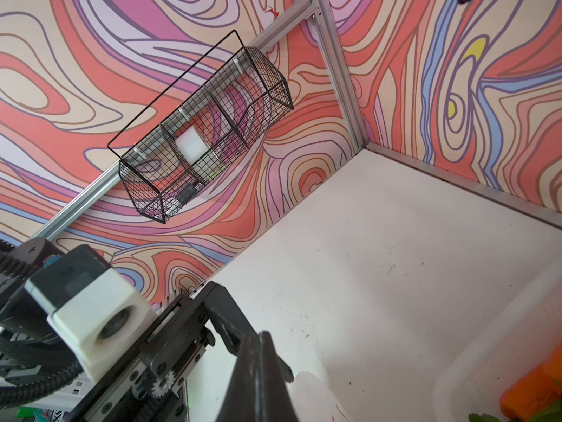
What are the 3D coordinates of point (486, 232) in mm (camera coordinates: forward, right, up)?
(442, 348, -34)

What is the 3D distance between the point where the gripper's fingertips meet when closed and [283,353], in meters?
0.426

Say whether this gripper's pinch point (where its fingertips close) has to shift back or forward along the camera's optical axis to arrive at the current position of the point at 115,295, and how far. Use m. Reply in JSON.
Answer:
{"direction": "forward", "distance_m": 0.020}

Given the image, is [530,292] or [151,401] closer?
[151,401]

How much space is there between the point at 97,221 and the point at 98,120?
9.34 inches

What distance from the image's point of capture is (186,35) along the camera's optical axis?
0.470 metres

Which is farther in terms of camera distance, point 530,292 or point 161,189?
point 161,189

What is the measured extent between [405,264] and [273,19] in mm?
559

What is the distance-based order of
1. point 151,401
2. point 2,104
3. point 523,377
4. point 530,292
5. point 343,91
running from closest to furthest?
point 151,401
point 530,292
point 523,377
point 2,104
point 343,91

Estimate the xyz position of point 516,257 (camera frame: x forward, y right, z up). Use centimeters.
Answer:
(40.2, 35.7, -6.6)

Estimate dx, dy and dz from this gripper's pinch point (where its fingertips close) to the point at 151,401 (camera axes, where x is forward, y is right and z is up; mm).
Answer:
(72, -85, -81)

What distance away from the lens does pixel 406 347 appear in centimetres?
38.8

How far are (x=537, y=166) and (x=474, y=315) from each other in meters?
0.244

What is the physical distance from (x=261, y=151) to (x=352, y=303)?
421 millimetres

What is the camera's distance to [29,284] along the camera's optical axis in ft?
0.318

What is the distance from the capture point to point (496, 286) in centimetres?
38.9

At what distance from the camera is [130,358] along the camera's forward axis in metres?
0.153

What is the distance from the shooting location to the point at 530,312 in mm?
277

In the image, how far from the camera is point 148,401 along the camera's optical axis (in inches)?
6.53

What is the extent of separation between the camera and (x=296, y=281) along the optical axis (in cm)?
55.2

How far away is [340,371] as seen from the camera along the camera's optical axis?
1.331 ft

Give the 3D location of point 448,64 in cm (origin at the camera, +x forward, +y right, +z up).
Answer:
(42.9, 27.9, 23.2)

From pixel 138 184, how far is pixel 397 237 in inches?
23.05

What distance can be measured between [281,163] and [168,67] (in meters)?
0.362

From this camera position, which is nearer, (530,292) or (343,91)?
(530,292)

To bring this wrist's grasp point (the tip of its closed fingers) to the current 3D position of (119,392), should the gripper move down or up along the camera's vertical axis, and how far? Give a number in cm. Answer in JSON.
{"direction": "down", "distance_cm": 6.1}

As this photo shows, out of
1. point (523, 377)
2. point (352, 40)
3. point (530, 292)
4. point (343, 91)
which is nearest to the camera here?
point (530, 292)
